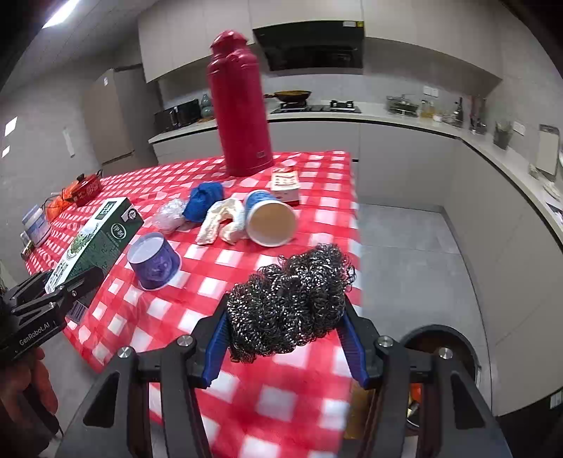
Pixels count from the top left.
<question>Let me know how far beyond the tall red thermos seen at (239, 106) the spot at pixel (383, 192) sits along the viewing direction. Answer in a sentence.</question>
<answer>The spot at pixel (383, 192) sits deeper in the scene than the tall red thermos seen at (239, 106), by 1314 mm.</answer>
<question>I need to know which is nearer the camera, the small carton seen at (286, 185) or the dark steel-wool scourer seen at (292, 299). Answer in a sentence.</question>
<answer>Out of the small carton seen at (286, 185) and the dark steel-wool scourer seen at (292, 299), closest to the camera is the dark steel-wool scourer.</answer>
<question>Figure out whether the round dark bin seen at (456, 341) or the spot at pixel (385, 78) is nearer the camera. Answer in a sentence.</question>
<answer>Depth-wise, of the spot at pixel (385, 78) and the round dark bin seen at (456, 341), the nearer is the round dark bin seen at (456, 341).</answer>
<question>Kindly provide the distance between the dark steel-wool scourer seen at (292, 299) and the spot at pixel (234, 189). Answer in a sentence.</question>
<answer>Measured point to point, the dark steel-wool scourer seen at (292, 299) and the spot at pixel (234, 189) are 415 mm apart.</answer>
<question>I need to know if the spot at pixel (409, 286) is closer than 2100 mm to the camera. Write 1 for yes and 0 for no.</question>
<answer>1</answer>
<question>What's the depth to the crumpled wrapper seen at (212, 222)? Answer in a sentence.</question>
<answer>The camera is separated from the crumpled wrapper seen at (212, 222) by 342 mm.</answer>
